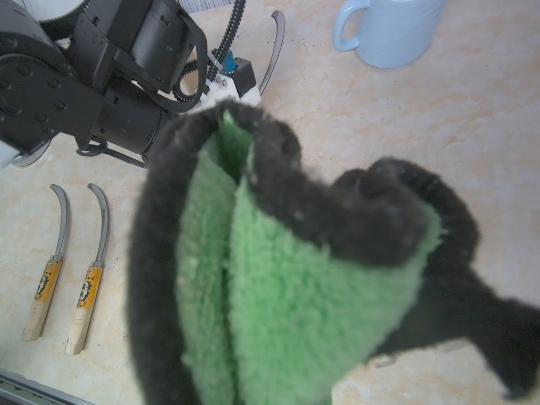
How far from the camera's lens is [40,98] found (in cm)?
13.3

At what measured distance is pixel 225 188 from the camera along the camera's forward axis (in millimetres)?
60

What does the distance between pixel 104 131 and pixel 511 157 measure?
42.7cm

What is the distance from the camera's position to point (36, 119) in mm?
138

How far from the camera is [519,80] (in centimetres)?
31.4

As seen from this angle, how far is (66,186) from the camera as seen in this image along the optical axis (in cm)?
42.5

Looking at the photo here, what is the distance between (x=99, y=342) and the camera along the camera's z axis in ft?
1.079

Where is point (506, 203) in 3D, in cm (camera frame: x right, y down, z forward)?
(26.1, 0.1, 28.1)

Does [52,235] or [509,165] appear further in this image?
[52,235]

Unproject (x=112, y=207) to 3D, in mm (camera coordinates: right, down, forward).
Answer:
(-291, 9, 391)

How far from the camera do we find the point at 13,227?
42.4cm

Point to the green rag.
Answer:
[278, 280]

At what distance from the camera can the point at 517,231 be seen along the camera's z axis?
0.891 feet

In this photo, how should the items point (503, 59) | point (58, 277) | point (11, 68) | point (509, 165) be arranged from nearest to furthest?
point (11, 68), point (509, 165), point (503, 59), point (58, 277)

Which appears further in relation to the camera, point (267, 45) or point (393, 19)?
point (267, 45)

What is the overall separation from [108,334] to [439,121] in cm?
55.6

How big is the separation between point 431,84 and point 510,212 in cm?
17.4

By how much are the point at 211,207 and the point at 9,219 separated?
661mm
